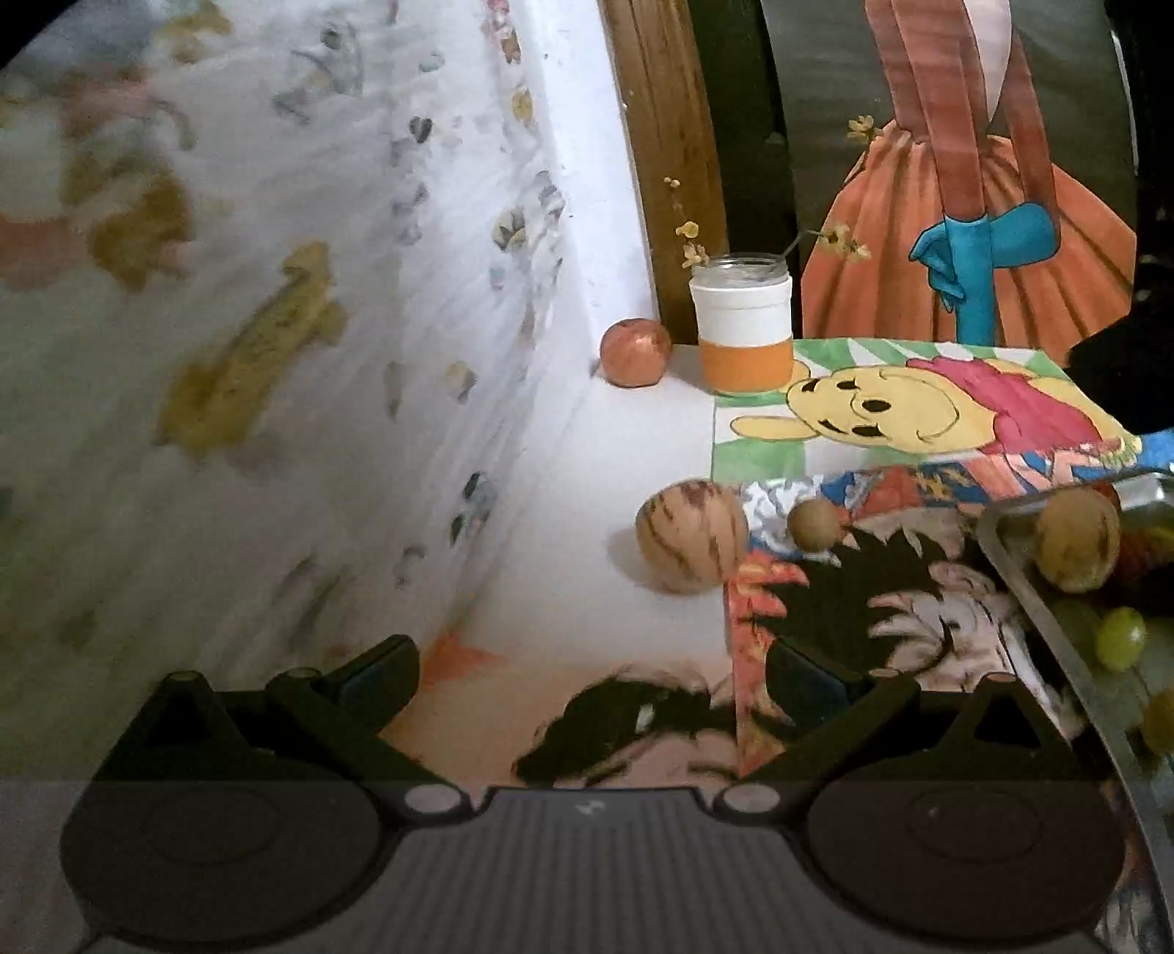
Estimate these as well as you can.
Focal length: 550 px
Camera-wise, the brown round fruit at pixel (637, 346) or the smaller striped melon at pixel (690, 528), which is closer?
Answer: The smaller striped melon
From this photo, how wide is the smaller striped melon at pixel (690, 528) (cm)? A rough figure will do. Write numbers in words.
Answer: Five centimetres
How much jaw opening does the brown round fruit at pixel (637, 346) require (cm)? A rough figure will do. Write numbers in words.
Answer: Six centimetres
